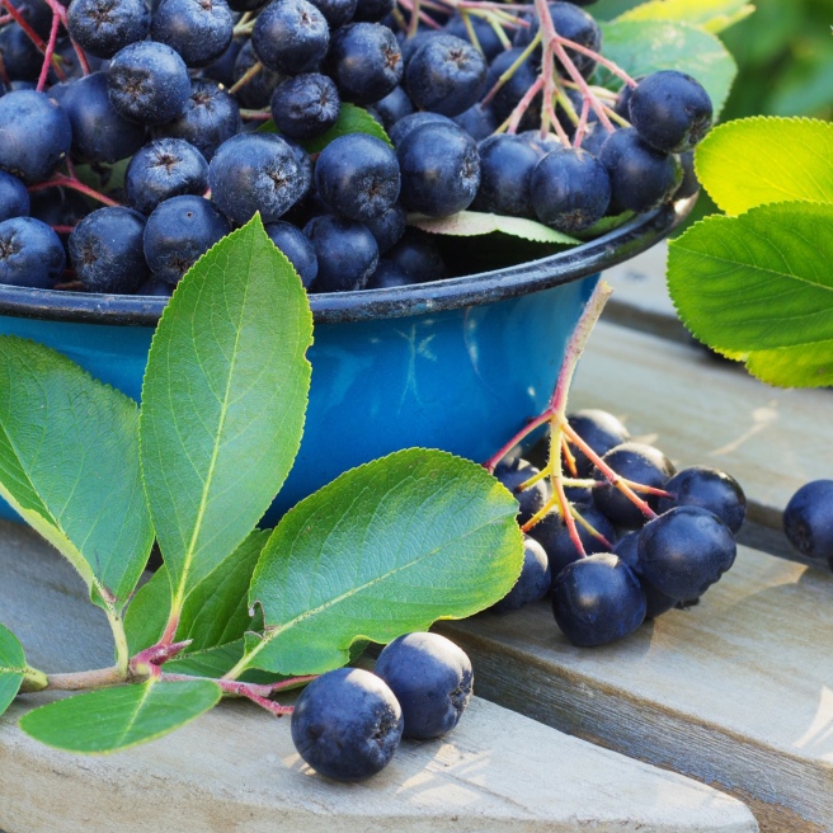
1. how wide the green leaf at 224,401 is?
1.9 centimeters.
2. the single berry at 347,725 how wide
1.2 centimeters.
3. Need the green leaf at 224,401's length.
4.6 centimeters.
4. For my depth test, please say which of the single berry at 347,725 and the yellow-green leaf at 806,169 is the farther object.
The yellow-green leaf.
5. Could you estimate how far the green leaf at 224,401 is from the camera?
24.7 centimeters.
